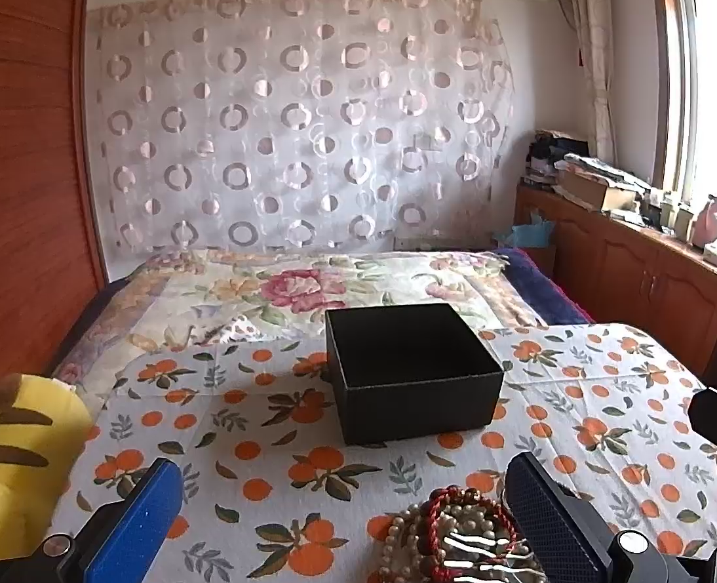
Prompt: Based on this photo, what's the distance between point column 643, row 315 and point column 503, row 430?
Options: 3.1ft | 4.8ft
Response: 4.8ft

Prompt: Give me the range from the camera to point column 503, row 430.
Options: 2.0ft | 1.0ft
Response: 1.0ft

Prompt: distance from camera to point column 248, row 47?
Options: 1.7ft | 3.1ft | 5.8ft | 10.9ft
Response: 5.8ft

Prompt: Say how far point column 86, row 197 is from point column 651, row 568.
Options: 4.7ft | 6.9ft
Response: 4.7ft

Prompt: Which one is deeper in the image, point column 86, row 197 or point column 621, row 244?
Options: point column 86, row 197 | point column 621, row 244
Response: point column 621, row 244

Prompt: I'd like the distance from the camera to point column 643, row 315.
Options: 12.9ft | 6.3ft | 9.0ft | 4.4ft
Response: 4.4ft

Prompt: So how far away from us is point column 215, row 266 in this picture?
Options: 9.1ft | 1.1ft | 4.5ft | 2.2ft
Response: 4.5ft

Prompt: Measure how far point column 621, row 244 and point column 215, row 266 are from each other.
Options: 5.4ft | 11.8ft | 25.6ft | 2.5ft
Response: 5.4ft

